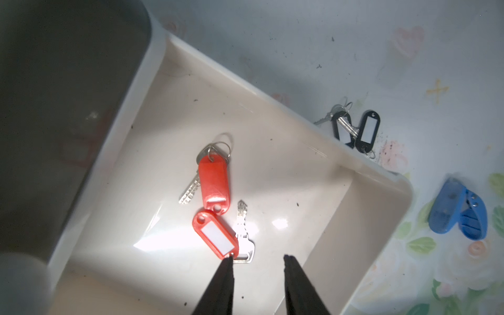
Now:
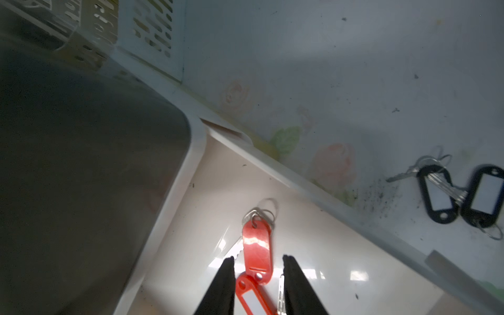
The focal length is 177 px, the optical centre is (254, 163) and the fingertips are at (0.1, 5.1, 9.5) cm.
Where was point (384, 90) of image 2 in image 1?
[311, 49]
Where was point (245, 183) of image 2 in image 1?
[198, 119]
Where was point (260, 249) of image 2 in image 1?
[218, 181]
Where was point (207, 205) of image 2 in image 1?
[152, 149]
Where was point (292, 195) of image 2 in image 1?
[249, 127]
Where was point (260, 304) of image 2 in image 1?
[221, 231]
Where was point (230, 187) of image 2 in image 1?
[181, 125]
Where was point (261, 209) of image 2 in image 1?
[217, 143]
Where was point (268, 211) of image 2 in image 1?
[224, 144]
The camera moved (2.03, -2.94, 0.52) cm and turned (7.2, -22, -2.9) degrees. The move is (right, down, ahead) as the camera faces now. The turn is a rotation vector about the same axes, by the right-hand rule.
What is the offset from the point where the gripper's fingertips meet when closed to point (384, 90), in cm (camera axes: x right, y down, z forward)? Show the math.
Same point in image 1: (311, 49)
Lens distortion: small, but non-square pixels can throw off triangulation
Depth ≈ 17.7 cm
Right of the camera ≈ 13.0 cm
Down from the camera ≈ -6.8 cm
From the fingertips = (right, down, depth) - fingertips = (13.0, -6.8, 17.7) - (0.1, 5.1, 9.5) = (12.9, -11.9, 8.2) cm
Between the fingers? no
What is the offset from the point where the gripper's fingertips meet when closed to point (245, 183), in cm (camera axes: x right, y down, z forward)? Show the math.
Same point in image 1: (198, 119)
Lens distortion: small, but non-square pixels can throw off triangulation
Depth ≈ 14.4 cm
Right of the camera = (x - centre x) × depth / focal length = (245 - 254) × 14.4 / 177 = -0.7 cm
Down from the camera = (y - centre y) × depth / focal length = (183 - 163) × 14.4 / 177 = 1.6 cm
From the fingertips = (right, down, depth) - fingertips = (-0.7, 1.6, 14.4) - (0.1, 5.1, 9.5) = (-0.8, -3.5, 4.9) cm
Between the fingers? no
